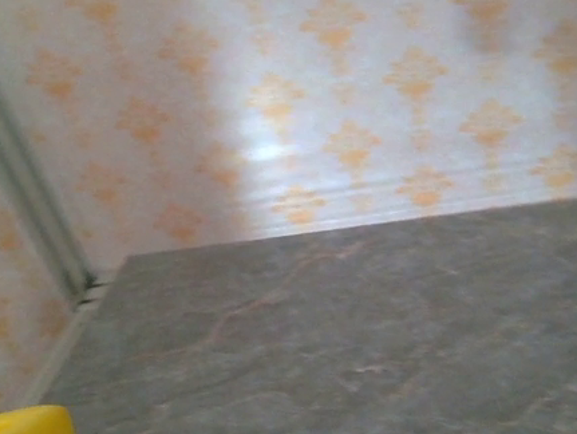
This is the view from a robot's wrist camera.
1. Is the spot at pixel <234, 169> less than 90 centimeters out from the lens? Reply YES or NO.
YES
